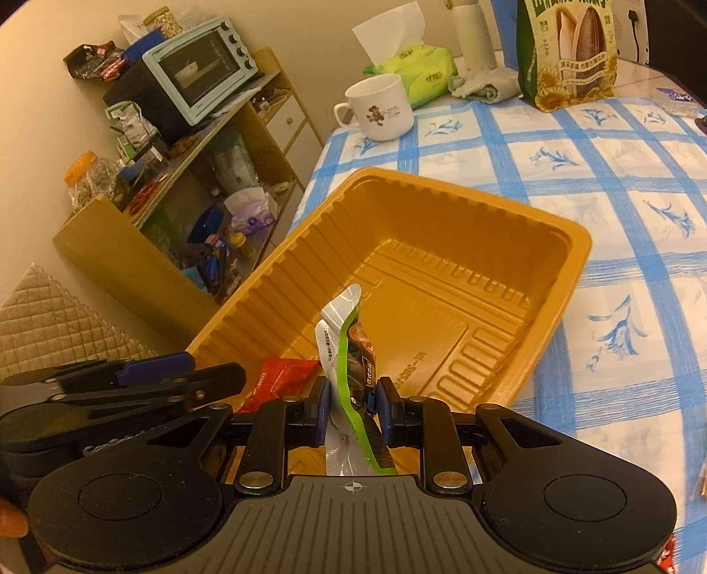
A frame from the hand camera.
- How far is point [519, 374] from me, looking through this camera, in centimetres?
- That's 14.4 cm.
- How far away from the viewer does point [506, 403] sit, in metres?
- Estimated at 0.139 m.
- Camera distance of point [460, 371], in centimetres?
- Its depth is about 22.0 cm.
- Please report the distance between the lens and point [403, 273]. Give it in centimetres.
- Looks like 28.7 cm.
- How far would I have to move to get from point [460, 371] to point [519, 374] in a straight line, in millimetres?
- The distance is about 78 mm.
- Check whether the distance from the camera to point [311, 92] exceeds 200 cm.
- No
